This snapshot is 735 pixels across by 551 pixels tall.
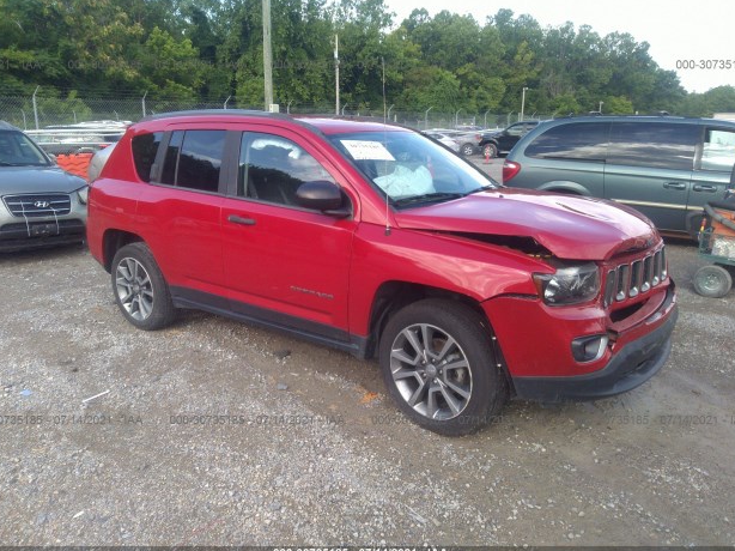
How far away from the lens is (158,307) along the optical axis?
190 inches

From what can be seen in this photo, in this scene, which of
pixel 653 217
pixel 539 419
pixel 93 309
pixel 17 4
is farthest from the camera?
pixel 17 4

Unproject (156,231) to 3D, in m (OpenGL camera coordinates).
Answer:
(-1.69, 0.35, -4.63)

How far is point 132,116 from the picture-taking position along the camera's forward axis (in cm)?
2740

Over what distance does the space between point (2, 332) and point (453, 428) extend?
408 cm

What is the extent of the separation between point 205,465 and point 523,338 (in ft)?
6.02

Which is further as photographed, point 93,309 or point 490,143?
point 490,143

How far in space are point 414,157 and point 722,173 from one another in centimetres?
508

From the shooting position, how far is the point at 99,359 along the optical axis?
4.46 metres

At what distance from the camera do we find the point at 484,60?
78979 millimetres

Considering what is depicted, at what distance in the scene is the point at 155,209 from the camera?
4590 mm

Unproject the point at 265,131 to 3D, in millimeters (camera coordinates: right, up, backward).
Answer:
(-707, 996, -3994)

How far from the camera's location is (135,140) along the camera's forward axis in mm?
4923

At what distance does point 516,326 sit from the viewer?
9.81 feet

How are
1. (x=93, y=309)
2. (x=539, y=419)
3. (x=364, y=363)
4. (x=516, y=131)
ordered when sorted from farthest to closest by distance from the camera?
(x=516, y=131) > (x=93, y=309) > (x=364, y=363) > (x=539, y=419)

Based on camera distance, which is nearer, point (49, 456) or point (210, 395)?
point (49, 456)

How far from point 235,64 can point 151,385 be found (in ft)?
150

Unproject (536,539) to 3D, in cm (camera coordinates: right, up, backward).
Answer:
(76, -118, -260)

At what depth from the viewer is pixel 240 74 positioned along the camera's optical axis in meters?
44.4

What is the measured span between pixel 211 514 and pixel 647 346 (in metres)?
2.47

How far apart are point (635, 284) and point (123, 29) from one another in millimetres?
44620

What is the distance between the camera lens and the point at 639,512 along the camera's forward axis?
2.77 m

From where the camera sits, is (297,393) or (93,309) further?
(93,309)
